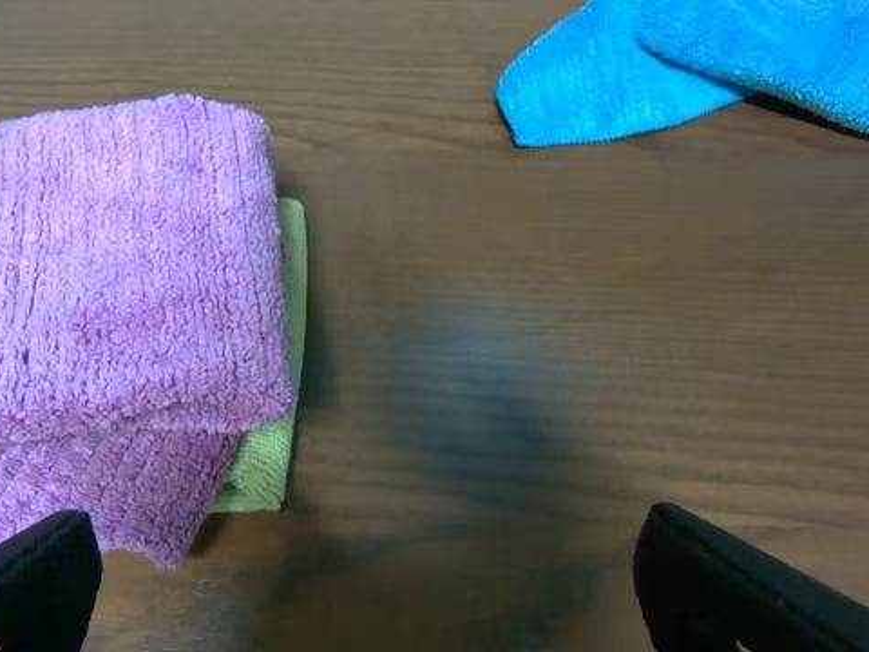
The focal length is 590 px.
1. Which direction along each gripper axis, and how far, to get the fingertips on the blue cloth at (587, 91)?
115 millimetres to the right / 50 millimetres up / 242 millimetres forward.
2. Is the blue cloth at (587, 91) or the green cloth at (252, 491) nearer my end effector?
The green cloth.
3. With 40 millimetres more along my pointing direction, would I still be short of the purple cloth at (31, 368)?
Yep.
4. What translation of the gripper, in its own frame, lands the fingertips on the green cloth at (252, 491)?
32 millimetres to the left / 57 millimetres down / 74 millimetres forward.
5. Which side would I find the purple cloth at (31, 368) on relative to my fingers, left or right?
Left.
